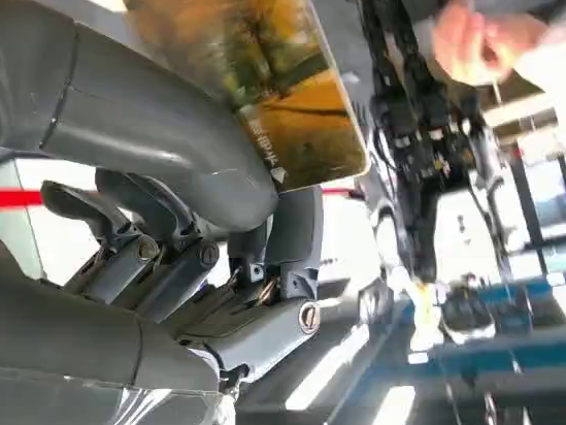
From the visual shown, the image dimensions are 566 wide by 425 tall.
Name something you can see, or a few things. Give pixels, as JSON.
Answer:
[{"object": "card", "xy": [254, 70]}]

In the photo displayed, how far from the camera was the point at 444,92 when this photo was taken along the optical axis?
2.058 meters

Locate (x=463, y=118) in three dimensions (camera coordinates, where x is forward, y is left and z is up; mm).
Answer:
(2111, -846, 442)

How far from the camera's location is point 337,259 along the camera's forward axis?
7.830 metres

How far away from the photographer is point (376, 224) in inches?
76.99

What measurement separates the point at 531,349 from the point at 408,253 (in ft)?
9.185

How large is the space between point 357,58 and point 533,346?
297.4 centimetres

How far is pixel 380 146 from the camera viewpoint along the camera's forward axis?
80.90 inches

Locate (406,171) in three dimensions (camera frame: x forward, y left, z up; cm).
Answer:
(202.1, -55.6, 18.2)

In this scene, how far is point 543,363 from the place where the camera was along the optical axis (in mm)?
3967

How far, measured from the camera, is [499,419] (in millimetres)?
1999

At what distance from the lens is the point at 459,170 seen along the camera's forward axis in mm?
2017

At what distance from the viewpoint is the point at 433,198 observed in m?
1.933
